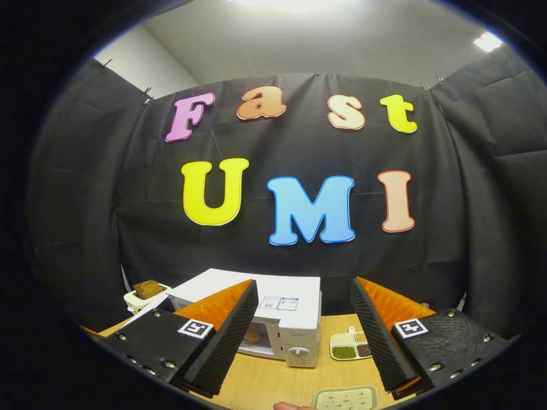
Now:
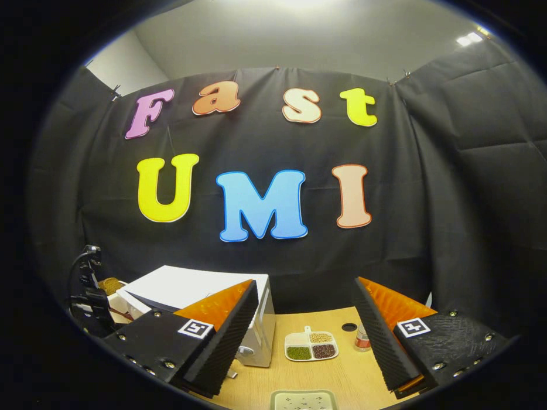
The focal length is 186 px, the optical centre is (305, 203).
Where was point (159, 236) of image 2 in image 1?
[204, 239]
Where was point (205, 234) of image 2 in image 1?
[254, 238]
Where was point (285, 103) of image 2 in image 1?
[330, 110]
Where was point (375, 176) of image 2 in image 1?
[417, 181]
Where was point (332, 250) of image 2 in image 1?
[377, 254]
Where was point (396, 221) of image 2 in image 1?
[436, 226]
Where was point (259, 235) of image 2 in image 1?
[309, 238]
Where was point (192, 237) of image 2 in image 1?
[240, 240]
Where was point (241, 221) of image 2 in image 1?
[291, 225]
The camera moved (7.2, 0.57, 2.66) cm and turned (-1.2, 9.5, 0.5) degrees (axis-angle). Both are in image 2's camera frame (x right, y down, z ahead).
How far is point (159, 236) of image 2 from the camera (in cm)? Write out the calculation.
In image 1: (204, 239)
Lens distortion: too large to triangulate
Depth by eye ≈ 58.8 cm
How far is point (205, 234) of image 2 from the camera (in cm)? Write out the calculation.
In image 1: (254, 238)
Lens distortion: too large to triangulate
Depth by eye ≈ 63.7 cm
